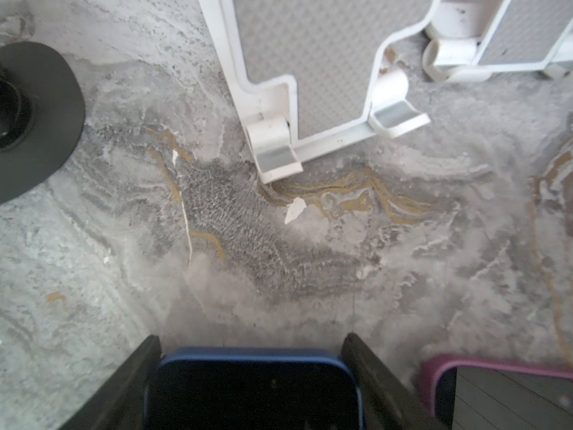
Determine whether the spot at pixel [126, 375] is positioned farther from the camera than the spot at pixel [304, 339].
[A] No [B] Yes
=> [A]
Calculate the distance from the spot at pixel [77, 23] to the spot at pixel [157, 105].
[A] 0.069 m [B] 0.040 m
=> [A]
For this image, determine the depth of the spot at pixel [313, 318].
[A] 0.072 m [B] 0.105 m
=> [B]
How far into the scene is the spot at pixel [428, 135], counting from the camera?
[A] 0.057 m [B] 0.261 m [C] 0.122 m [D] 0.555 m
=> [C]
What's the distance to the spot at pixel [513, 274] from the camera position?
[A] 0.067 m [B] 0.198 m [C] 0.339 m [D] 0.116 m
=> [D]
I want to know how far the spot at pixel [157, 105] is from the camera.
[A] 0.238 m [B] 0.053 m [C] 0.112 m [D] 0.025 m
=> [C]
